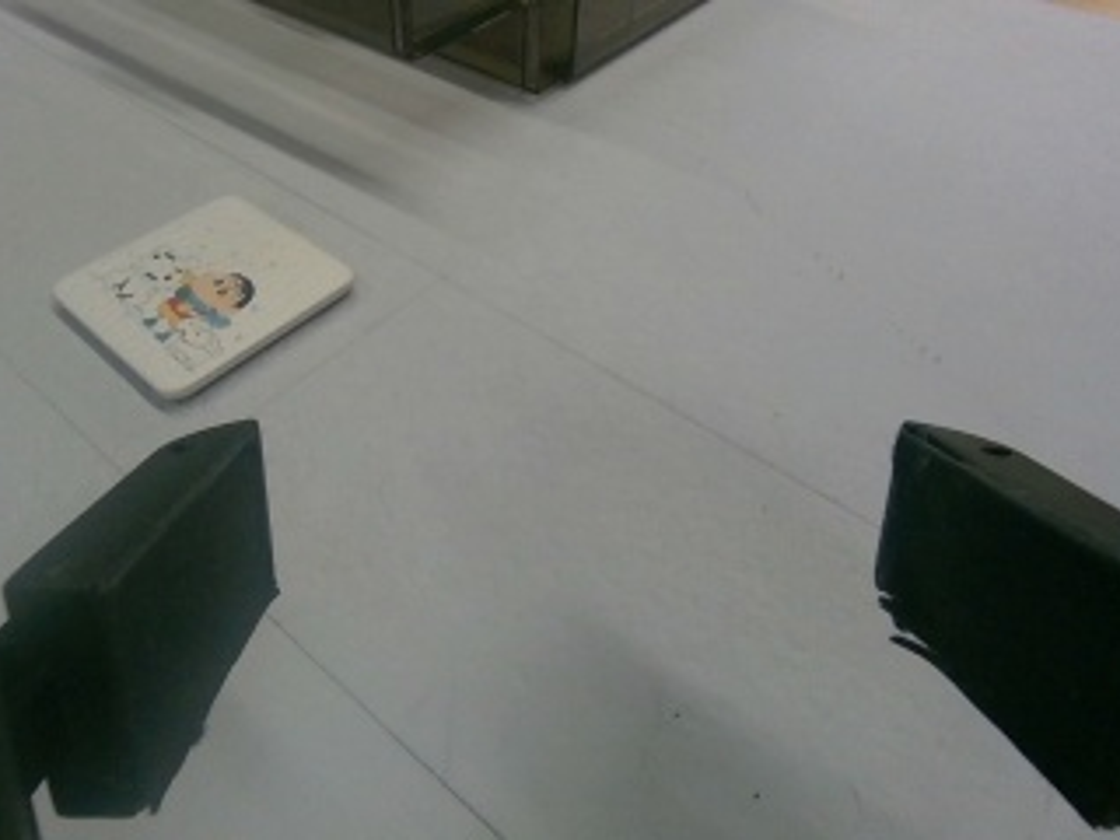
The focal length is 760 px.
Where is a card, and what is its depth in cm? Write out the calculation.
Location: (201, 292)
Endpoints: (109, 348), (288, 232)
Size in pixels = √((288 − 109)² + (348 − 232)²) = 213 px
True size ≈ 5.6 cm
Depth = focal length × true size ÷ size in pixels = 760 × 5.6 ÷ 213 = 20.0 cm
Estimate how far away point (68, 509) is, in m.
0.16
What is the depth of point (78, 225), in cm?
21.9
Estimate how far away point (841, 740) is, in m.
0.13
